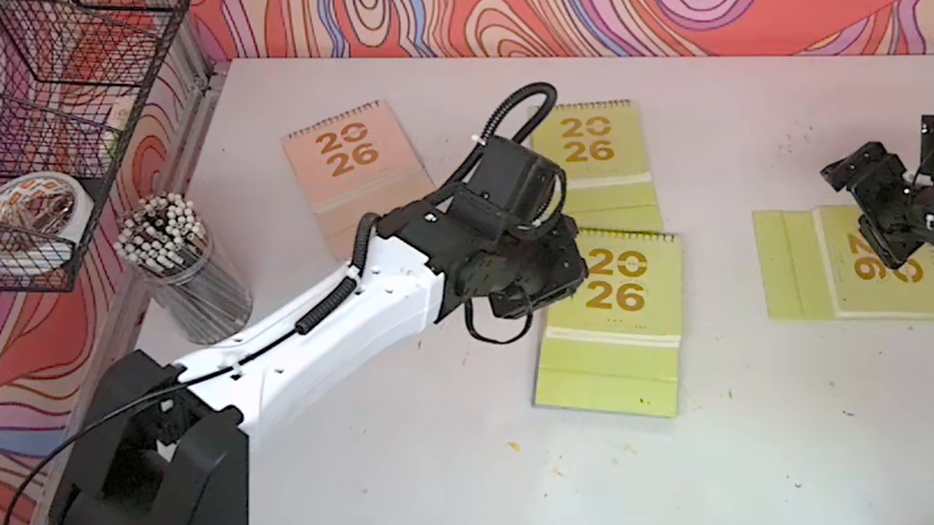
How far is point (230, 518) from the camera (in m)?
0.45
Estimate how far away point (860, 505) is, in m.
0.84
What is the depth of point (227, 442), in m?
0.43
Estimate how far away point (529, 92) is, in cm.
68.5
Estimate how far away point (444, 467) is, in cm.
87.8
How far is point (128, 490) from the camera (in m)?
0.46
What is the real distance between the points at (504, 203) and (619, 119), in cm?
51.9
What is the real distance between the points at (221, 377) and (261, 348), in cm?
2.7
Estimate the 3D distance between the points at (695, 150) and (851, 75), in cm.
29.9
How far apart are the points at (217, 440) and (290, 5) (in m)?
0.86
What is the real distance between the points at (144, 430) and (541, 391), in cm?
48.7
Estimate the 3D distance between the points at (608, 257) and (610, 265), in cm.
1.0
